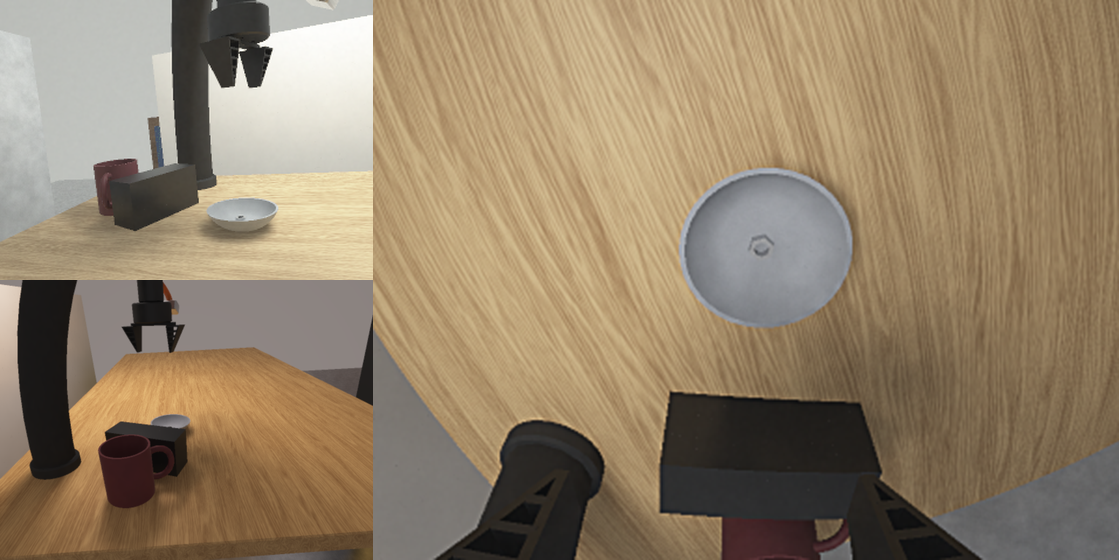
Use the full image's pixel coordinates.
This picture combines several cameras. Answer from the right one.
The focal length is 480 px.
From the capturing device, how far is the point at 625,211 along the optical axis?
27.5cm

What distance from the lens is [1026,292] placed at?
312mm

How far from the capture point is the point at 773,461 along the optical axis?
28.8 centimetres

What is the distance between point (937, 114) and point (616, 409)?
0.980ft

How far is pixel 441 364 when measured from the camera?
1.060 feet

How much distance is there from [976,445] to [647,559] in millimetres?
351

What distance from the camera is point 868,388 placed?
344 mm

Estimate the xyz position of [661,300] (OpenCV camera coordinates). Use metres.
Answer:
(-0.054, 0.012, 0.303)

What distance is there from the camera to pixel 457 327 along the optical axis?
1.010ft

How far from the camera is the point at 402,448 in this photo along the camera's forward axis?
1.680 feet

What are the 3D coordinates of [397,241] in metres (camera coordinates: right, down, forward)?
(-0.242, -0.028, 0.275)

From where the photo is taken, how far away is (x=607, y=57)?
0.768 ft

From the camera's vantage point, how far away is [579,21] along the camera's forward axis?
224mm

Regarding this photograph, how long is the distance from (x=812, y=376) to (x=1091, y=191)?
0.803 feet

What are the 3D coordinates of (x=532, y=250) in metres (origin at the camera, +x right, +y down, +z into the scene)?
(-0.135, -0.019, 0.284)
